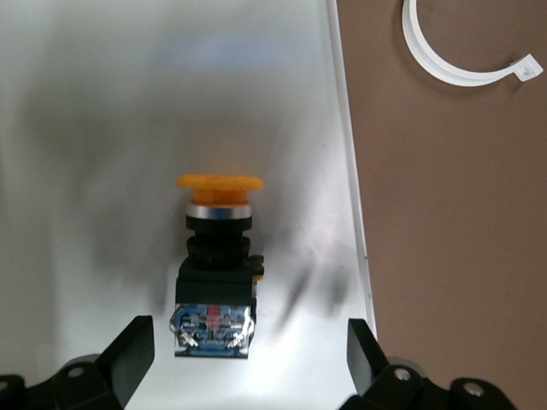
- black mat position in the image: Black mat not found
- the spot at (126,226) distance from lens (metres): 0.17
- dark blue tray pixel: Can't see any dark blue tray
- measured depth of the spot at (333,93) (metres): 0.17
